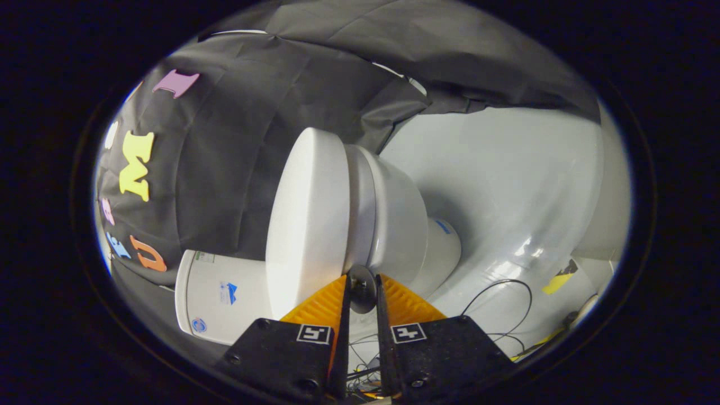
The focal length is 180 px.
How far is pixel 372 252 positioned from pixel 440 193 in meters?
0.435

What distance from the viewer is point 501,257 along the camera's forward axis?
1.037 feet

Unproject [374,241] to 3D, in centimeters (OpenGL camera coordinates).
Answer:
(0.9, -3.7, -16.0)

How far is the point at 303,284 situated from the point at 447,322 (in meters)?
0.116

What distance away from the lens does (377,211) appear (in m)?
0.167

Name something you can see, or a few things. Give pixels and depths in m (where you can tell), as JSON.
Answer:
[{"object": "white toilet", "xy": [387, 225]}, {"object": "floor", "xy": [505, 185], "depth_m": 0.359}, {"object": "toilet lid", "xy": [306, 220]}]

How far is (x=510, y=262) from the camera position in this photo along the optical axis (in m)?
0.291

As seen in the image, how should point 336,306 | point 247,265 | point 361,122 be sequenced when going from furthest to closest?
point 361,122 → point 247,265 → point 336,306

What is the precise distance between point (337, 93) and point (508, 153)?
71.6 centimetres

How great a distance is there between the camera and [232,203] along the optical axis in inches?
28.90

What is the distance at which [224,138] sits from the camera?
1.827ft

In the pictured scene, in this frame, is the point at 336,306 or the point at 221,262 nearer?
the point at 336,306

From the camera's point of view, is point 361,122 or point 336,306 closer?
point 336,306

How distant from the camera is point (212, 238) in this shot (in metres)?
0.730

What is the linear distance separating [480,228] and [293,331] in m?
0.464

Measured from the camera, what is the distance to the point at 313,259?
5.24 inches

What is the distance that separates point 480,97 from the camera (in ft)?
1.360

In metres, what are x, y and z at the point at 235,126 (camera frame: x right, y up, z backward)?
(-0.563, 0.393, -0.556)
